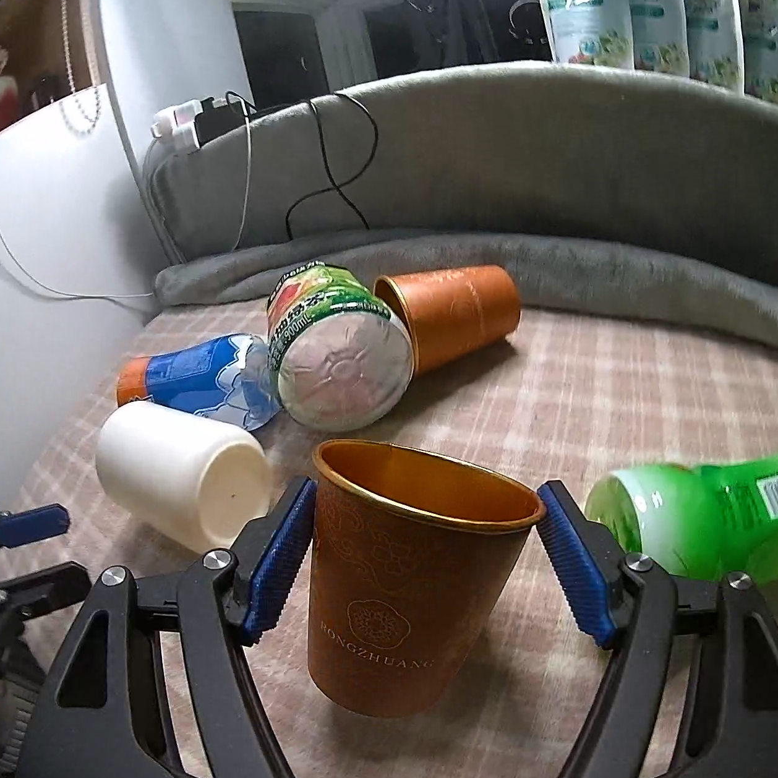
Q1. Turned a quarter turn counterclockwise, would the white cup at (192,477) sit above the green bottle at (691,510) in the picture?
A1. no

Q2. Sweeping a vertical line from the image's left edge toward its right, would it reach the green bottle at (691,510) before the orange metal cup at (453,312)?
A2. no

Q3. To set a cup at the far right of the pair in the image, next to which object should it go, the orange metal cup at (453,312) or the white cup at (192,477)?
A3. the orange metal cup

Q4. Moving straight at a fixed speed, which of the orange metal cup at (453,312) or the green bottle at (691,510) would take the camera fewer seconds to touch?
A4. the green bottle

